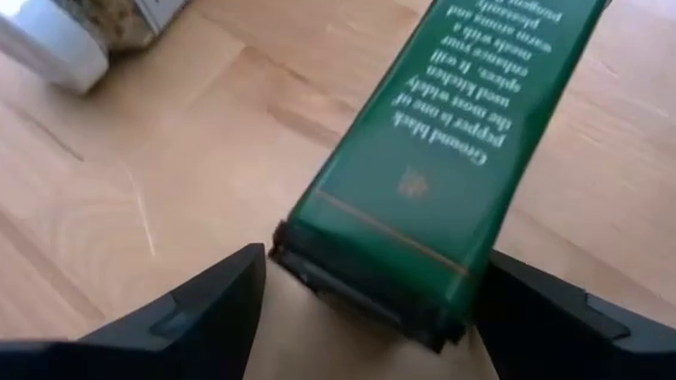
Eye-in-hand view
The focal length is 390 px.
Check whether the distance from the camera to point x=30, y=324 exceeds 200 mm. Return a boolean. false
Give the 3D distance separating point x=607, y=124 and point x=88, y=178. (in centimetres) Around 16.2 cm.
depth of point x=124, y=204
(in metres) 0.115 m from the camera.
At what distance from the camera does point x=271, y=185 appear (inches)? 4.6 in, roughly.
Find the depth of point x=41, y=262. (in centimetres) It's about 10.9 cm away.
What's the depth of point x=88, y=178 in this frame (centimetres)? 11.8 cm, roughly.
